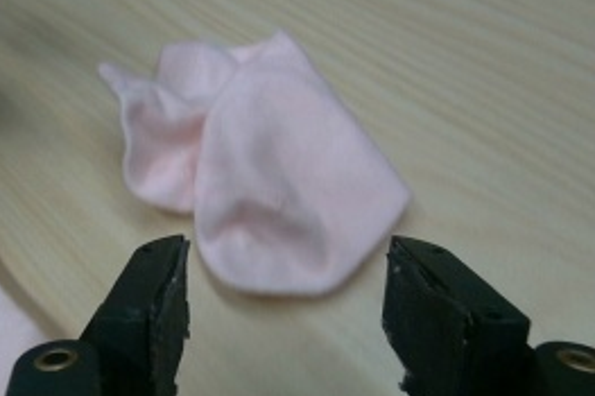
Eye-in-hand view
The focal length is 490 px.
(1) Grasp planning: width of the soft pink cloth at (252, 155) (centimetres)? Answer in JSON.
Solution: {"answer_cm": 7}
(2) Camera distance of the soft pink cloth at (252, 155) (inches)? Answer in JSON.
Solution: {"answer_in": 7}
